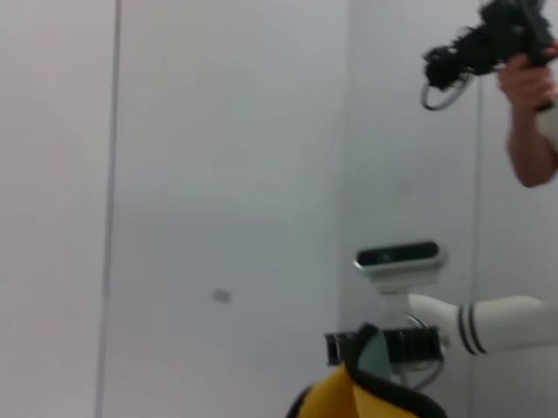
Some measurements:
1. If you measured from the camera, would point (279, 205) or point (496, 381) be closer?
point (279, 205)
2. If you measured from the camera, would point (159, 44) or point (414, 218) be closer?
point (159, 44)
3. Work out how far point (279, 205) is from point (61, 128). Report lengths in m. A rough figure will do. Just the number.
0.38
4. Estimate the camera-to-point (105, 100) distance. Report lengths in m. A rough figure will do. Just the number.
0.87
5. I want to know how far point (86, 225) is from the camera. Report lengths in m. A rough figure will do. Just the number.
0.85
